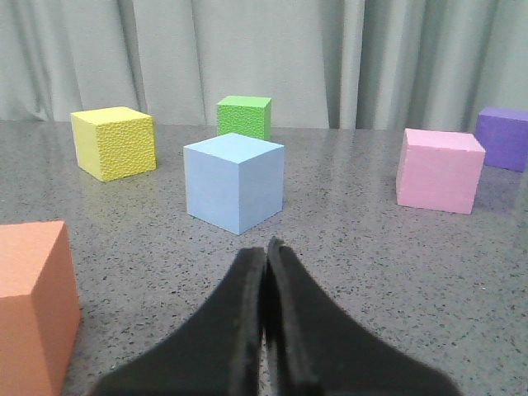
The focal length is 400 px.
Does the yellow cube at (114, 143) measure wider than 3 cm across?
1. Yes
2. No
1.
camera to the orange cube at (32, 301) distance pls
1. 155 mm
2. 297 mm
1.
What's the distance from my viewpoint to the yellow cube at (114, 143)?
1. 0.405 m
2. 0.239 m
1.
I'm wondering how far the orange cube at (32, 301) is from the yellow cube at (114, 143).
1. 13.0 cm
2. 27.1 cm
2.
